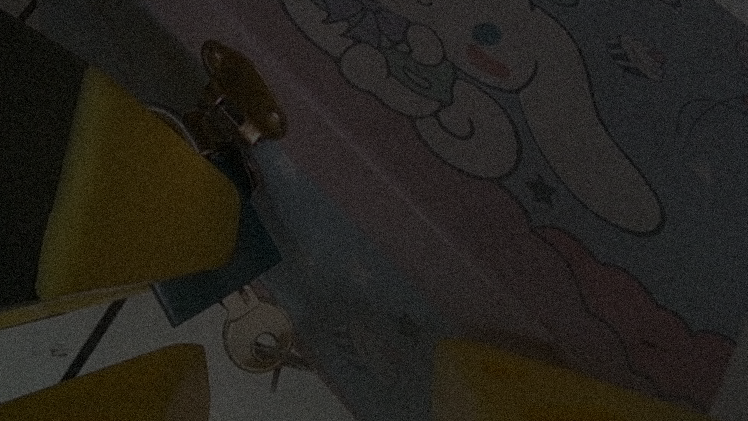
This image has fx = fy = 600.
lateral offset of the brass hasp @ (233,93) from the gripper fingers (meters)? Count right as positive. -0.016
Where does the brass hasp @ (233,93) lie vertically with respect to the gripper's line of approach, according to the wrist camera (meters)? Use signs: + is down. -0.031
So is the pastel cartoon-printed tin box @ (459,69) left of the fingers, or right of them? right
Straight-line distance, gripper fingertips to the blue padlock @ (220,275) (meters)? 0.029
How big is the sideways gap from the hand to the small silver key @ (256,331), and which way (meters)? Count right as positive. -0.012
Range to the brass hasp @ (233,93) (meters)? 0.113
